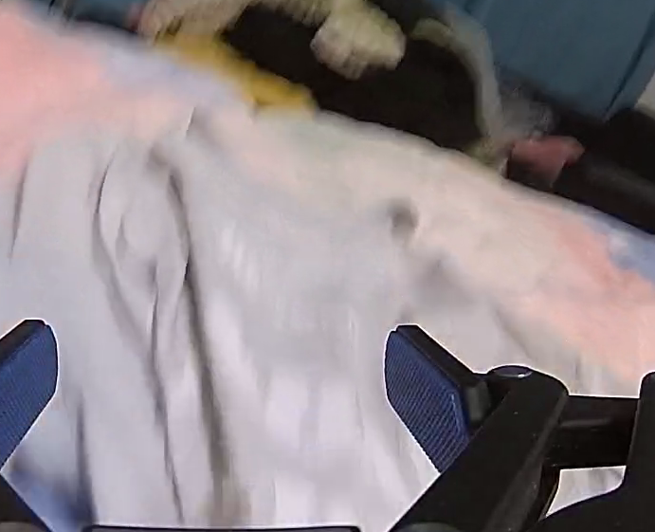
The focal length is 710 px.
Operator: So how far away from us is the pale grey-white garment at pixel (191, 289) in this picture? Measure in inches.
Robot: 13.6
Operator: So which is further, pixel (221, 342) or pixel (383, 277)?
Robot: pixel (383, 277)
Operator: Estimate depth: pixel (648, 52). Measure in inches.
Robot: 75.4
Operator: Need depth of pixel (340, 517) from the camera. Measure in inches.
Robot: 11.3
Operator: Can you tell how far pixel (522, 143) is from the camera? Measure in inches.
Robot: 63.7
